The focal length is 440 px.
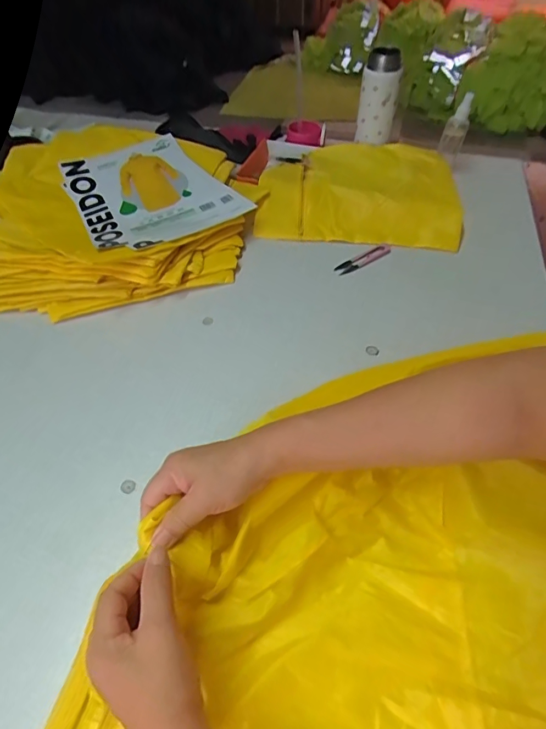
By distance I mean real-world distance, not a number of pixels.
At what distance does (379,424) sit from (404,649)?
0.601 feet

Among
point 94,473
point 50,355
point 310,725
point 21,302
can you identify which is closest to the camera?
point 310,725

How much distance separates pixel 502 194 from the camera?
2.799ft

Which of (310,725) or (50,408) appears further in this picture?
(50,408)

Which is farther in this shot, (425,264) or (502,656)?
(425,264)

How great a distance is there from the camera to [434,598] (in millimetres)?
370

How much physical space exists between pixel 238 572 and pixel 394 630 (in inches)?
5.33

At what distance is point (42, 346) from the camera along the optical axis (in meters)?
0.559

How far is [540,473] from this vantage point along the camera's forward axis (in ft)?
1.223

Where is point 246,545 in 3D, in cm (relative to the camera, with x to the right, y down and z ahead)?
(-2.2, 15.2, 36.6)

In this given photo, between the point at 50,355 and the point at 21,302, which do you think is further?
the point at 21,302

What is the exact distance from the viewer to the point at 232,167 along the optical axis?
78.3cm

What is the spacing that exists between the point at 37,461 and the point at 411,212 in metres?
0.615

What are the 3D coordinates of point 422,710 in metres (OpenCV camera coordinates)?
(0.111, 0.257, 0.325)

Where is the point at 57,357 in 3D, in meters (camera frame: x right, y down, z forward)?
(-0.270, -0.009, 0.546)

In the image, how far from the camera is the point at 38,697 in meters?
0.336

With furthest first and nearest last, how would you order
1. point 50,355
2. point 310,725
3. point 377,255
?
point 377,255, point 50,355, point 310,725

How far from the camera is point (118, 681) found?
0.265 meters

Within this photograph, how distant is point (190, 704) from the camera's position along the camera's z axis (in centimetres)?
25.5

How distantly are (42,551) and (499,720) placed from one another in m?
0.397

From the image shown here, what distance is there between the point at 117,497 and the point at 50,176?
59.1 centimetres

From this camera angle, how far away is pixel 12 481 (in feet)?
1.475

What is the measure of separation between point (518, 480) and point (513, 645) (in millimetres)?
129
